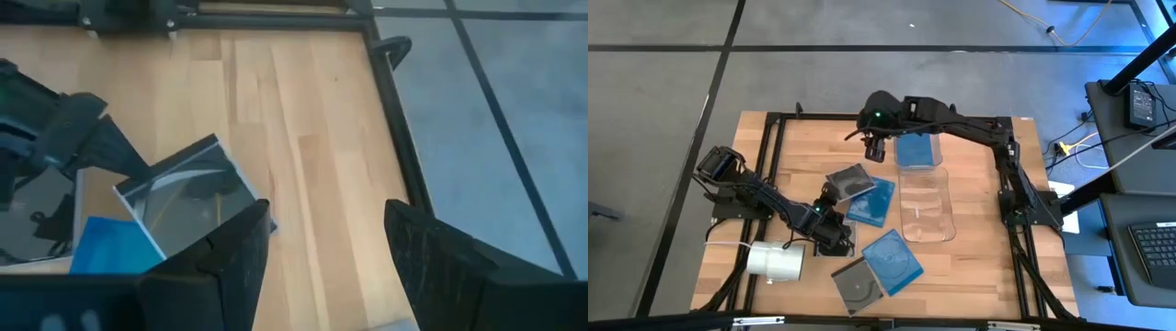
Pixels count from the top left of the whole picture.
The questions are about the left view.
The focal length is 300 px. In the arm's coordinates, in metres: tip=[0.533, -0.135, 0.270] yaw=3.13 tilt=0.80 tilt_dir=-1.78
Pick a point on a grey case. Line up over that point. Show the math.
Grey case: at (188, 191)
Where the gripper would land: (256, 272)
Gap right in the image ≈ -0.084 m
Gap up in the image ≈ 0.083 m
Image right, in the arm's axes = (cos(yaw), sin(yaw)) = (cos(3.13), sin(3.13)) = (-1.000, 0.012)
Image up, in the arm's axes = (-sin(yaw), cos(yaw)) = (-0.012, -1.000)
Move = gap right × image right + gap up × image up = -0.084 × (-1.000, 0.012) + 0.083 × (-0.012, -1.000) = (0.083, -0.084) m
Goal = tip + move = (0.533, -0.135) + (0.083, -0.084) = (0.616, -0.219) m
Length of the move = √(0.083² + (-0.084)²) = 0.118 m
Lined up to begin with (within 0.02 m)? 0.118 ≥ 0.02, so no
